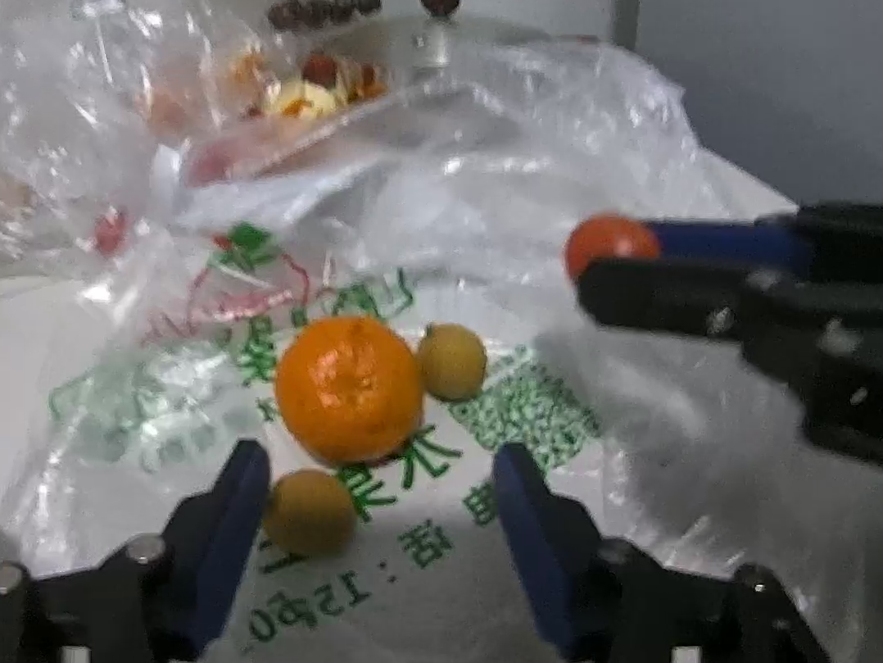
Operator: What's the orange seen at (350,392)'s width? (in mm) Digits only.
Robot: 42
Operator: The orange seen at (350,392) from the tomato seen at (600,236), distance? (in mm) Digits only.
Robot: 78
